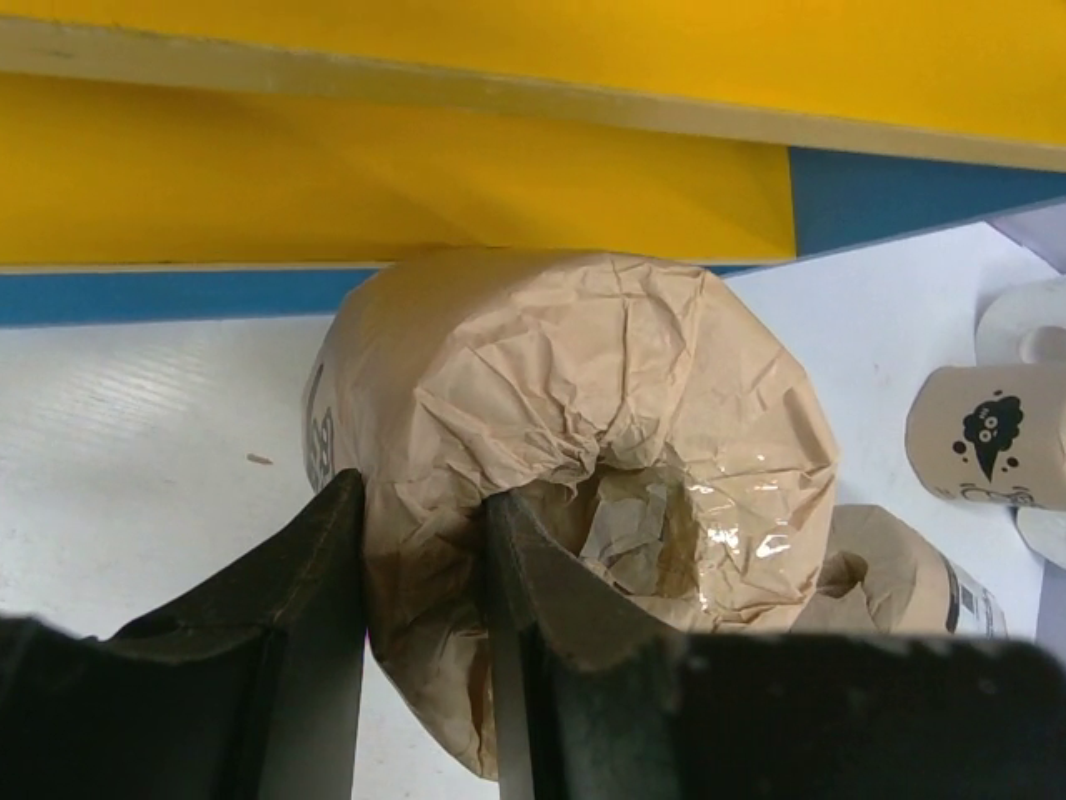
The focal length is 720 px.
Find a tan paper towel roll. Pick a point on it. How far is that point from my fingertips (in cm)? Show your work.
Where the fingertips would meet: at (428, 491), depth ≈ 14.9 cm
Tan paper towel roll: at (1025, 432), depth ≈ 48.6 cm
Forward = object depth - fingertip depth = 48.6 - 14.9 = 33.7 cm
Right of the fingertips ≈ 39.5 cm
Down from the fingertips ≈ -0.1 cm
Total distance = √(forward² + right² + down²) = √(33.7² + 39.5² + (-0.1)²) = 51.9 cm
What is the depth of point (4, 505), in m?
0.30
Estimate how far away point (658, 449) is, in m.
0.13
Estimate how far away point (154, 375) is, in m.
0.33
